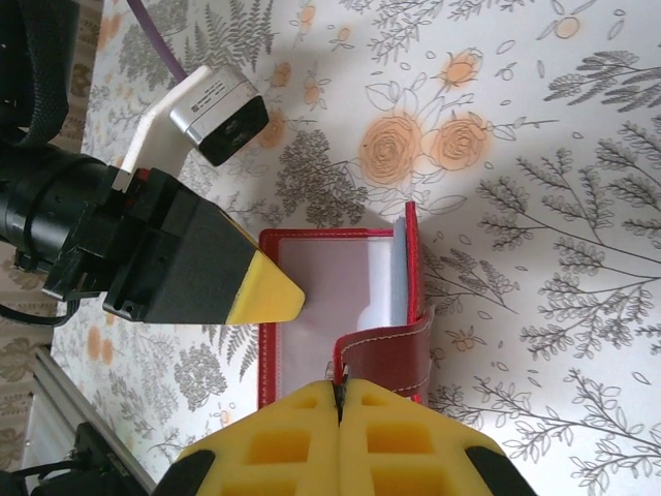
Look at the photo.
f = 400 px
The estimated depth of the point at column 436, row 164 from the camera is 0.209 m.
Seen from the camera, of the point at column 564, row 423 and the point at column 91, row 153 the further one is the point at column 91, row 153.
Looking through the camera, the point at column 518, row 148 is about 0.183 m away.
